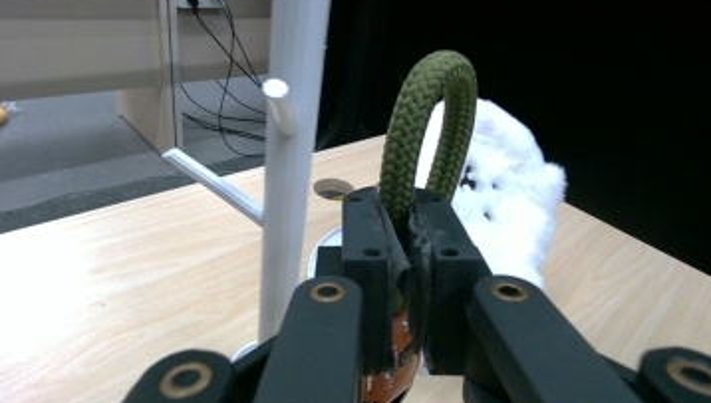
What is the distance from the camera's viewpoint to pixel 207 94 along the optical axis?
2.064 m

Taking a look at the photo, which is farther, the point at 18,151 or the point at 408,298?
the point at 18,151

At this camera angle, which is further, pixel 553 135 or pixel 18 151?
pixel 18 151

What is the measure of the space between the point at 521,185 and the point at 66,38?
4.835 ft

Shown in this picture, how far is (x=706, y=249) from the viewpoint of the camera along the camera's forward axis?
87.1 centimetres

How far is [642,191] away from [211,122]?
5.772ft

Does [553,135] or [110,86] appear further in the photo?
[110,86]

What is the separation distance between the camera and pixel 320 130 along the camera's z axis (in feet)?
5.130

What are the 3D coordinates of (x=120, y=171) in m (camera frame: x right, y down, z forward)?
(-0.888, -0.113, 1.623)

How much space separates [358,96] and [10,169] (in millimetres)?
1258

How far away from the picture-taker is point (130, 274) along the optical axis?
0.342 metres

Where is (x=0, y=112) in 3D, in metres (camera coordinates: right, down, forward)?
(-1.469, -0.371, 1.771)

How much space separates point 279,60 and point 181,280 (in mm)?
248

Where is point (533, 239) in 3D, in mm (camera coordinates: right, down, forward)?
(125, 26, 302)

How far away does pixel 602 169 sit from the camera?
96.8 centimetres

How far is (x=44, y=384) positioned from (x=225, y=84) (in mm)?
1921

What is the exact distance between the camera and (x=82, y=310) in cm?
30.7

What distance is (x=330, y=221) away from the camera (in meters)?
0.447

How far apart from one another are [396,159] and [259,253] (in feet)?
1.005

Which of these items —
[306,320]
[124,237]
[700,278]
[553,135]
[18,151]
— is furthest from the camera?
[18,151]

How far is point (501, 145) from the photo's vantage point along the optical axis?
31.4cm

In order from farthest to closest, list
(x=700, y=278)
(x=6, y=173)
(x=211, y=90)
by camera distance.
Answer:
(x=211, y=90)
(x=6, y=173)
(x=700, y=278)

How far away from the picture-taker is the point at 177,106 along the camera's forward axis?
1.607 metres
